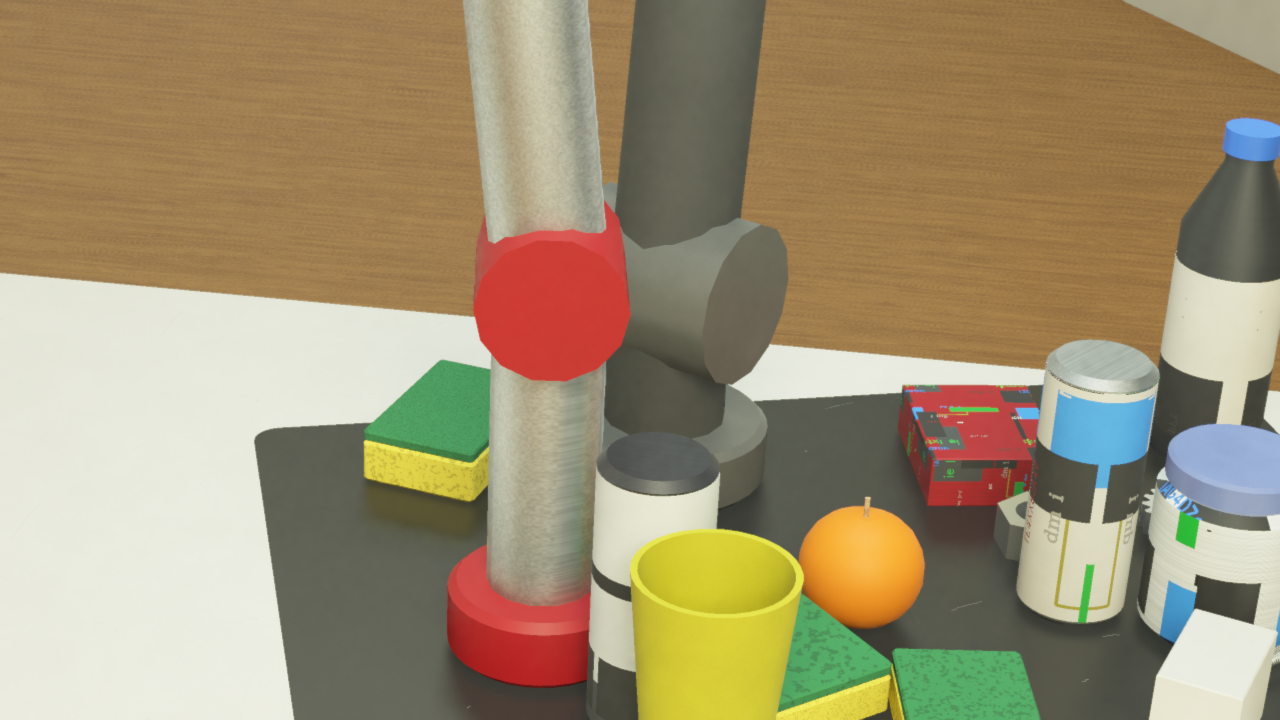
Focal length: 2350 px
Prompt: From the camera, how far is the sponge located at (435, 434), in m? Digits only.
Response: 1.24

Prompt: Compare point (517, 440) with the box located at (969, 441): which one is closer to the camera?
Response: point (517, 440)

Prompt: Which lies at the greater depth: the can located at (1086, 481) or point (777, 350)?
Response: point (777, 350)

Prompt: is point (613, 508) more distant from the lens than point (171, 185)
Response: Nope.

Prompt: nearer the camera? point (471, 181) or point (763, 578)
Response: point (763, 578)

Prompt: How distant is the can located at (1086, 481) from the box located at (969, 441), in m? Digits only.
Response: 0.15

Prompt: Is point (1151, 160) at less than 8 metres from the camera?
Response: Yep.

